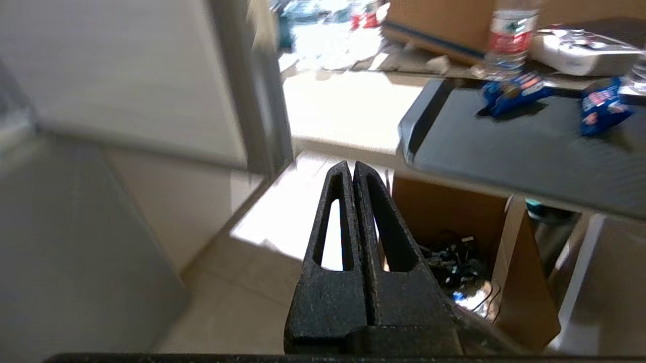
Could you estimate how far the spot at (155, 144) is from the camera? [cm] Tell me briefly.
It's roughly 54.6 centimeters from the lens.
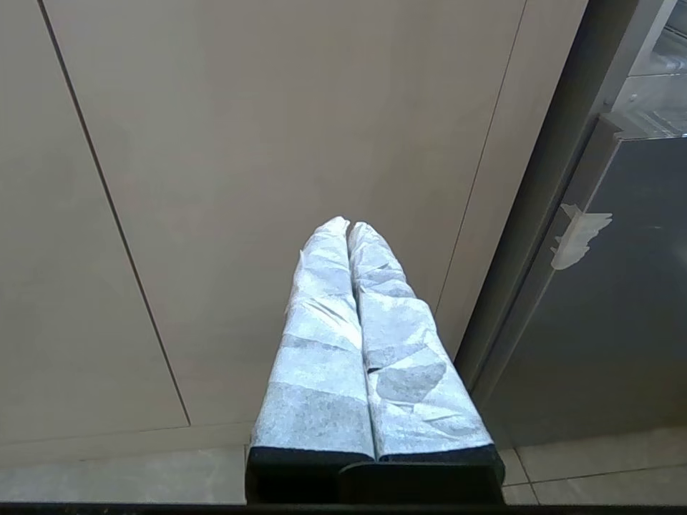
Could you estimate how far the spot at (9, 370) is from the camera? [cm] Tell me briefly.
It's roughly 77.2 centimeters from the lens.
